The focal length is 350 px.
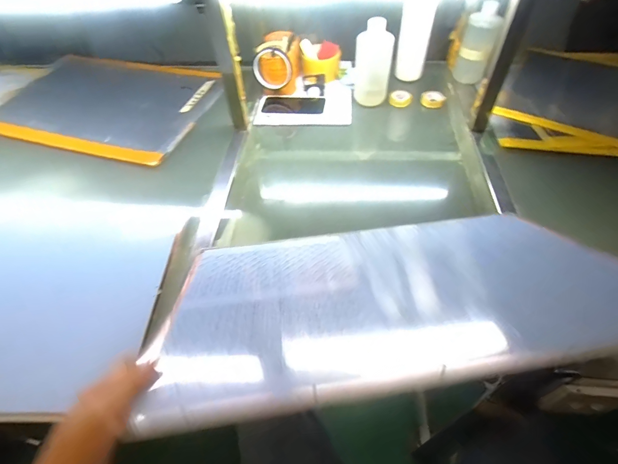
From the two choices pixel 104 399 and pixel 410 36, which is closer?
pixel 104 399

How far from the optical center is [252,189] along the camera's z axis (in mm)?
676

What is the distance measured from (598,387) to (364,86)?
26.19 inches

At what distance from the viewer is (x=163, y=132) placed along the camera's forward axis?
30.58 inches

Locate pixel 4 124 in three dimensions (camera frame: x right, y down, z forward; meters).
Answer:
(-0.689, -0.244, 0.800)

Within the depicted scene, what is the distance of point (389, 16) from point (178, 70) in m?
0.55

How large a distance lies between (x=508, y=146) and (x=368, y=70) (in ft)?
1.08

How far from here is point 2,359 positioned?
67.0cm

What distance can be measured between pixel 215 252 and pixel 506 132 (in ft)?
2.11

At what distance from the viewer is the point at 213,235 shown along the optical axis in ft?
1.92

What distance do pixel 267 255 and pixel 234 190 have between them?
0.20m

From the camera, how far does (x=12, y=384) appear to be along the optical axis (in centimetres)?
66.3

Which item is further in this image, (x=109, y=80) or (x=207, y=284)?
(x=109, y=80)

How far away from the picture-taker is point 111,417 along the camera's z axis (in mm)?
264

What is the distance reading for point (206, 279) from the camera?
46.8 cm

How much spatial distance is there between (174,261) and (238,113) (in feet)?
1.12

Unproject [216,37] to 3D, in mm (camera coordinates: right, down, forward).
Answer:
(-163, -343, 621)

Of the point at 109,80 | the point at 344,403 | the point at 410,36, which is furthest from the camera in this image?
the point at 109,80

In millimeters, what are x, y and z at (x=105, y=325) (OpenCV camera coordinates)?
(-455, 208, 788)

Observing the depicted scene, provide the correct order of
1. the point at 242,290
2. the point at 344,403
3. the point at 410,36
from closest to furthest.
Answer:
the point at 344,403 < the point at 242,290 < the point at 410,36

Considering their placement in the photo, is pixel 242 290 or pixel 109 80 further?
pixel 109 80

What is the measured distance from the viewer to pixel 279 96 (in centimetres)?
82.7

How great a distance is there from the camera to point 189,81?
0.89 m
